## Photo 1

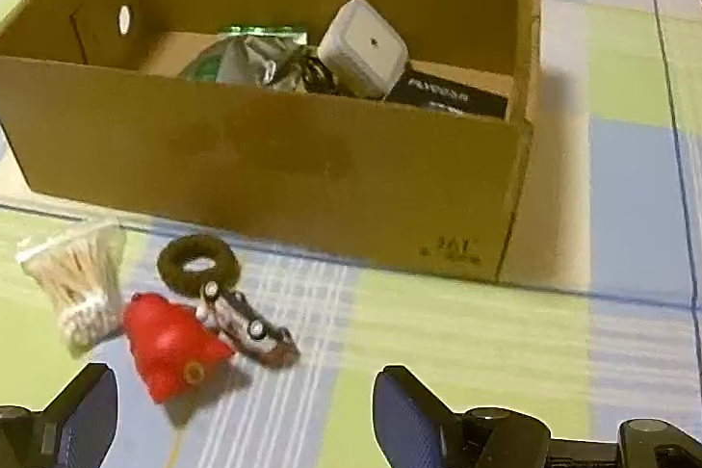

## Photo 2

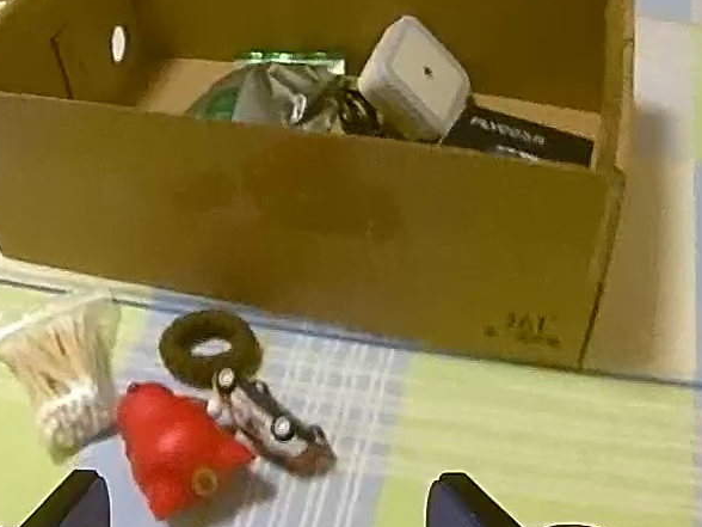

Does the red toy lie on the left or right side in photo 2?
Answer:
left
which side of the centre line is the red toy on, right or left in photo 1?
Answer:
left
